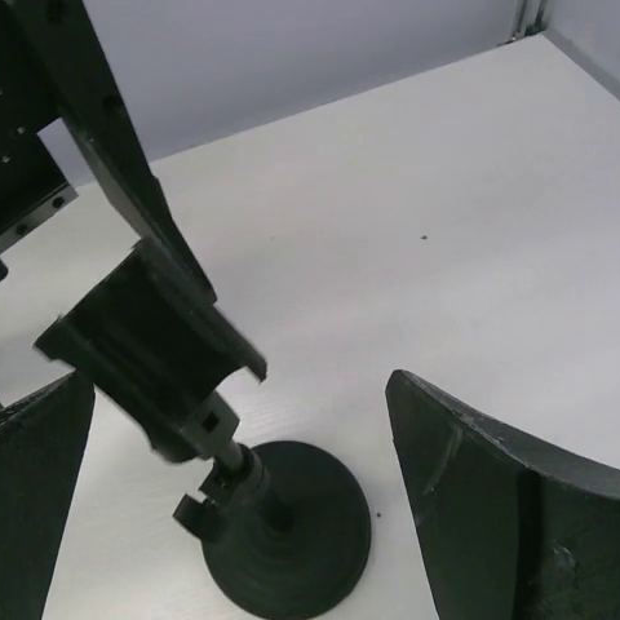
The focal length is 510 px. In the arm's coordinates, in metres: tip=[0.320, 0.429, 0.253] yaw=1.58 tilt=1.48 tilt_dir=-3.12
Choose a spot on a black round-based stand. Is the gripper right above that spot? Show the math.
Black round-based stand: at (293, 574)
Where the gripper would land: (299, 534)
Error right in the image: about -0.005 m
Error up in the image: about -0.023 m
Image right, in the arm's axes = (cos(yaw), sin(yaw)) = (cos(1.58), sin(1.58)) = (-0.009, 1.000)
Image up, in the arm's axes = (-sin(yaw), cos(yaw)) = (-1.000, -0.009)
Move = error right * image right + error up * image up = -0.005 * (-0.009, 1.000) + (-0.023) * (-1.000, -0.009) = (0.023, -0.005) m
New position = tip + move = (0.320, 0.429) + (0.023, -0.005) = (0.343, 0.424) m
Length of the move = sqrt(0.023^2 + (-0.005)^2) = 0.024 m
Lined up (within 0.02 m)? 0.024 >= 0.02, so no
